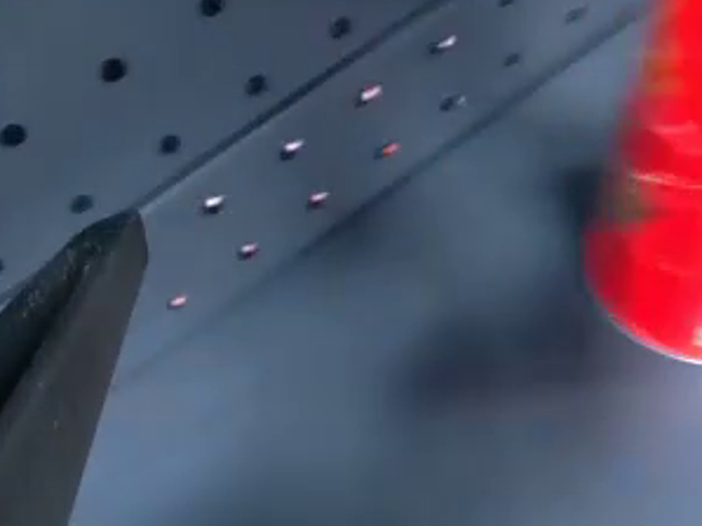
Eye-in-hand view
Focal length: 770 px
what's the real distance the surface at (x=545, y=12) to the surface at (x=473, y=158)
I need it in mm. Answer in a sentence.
The distance from the surface at (x=545, y=12) to the surface at (x=473, y=158) is 49 millimeters.

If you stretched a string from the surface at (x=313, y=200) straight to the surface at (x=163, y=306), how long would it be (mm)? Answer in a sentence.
The distance of the surface at (x=313, y=200) from the surface at (x=163, y=306) is about 54 millimeters.

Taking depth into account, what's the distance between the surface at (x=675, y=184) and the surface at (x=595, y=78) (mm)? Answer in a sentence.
The distance from the surface at (x=675, y=184) to the surface at (x=595, y=78) is 93 millimeters.

